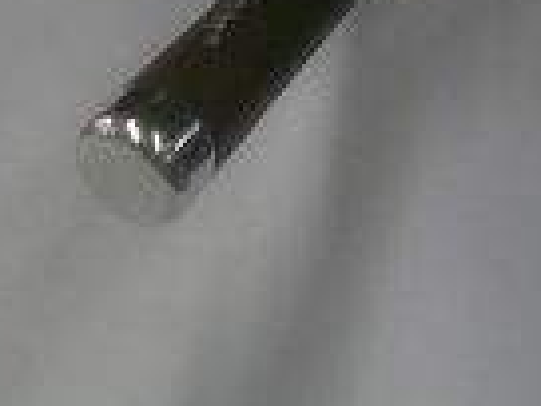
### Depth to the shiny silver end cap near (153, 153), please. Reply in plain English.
The z-distance from the camera to the shiny silver end cap near (153, 153) is 4.7 inches.

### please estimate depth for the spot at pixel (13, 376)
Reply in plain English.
The distance from the camera to the spot at pixel (13, 376) is 7.2 inches.

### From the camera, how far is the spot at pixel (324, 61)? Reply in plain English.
In this image, the depth of the spot at pixel (324, 61) is roughly 9.4 inches.

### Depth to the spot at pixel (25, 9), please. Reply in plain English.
The spot at pixel (25, 9) sits 9.9 inches from the camera.

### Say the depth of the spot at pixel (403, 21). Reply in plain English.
Seen from the camera, the spot at pixel (403, 21) lies at a depth of 9.8 inches.

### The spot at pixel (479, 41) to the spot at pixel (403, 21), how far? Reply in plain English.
The Euclidean distance from the spot at pixel (479, 41) to the spot at pixel (403, 21) measures 0.8 inches.

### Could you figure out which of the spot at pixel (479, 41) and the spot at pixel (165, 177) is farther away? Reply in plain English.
Looking at the spot at pixel (479, 41) and the spot at pixel (165, 177), the one further back is the spot at pixel (479, 41).

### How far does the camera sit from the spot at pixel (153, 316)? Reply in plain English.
The spot at pixel (153, 316) is at a depth of 7.6 inches.

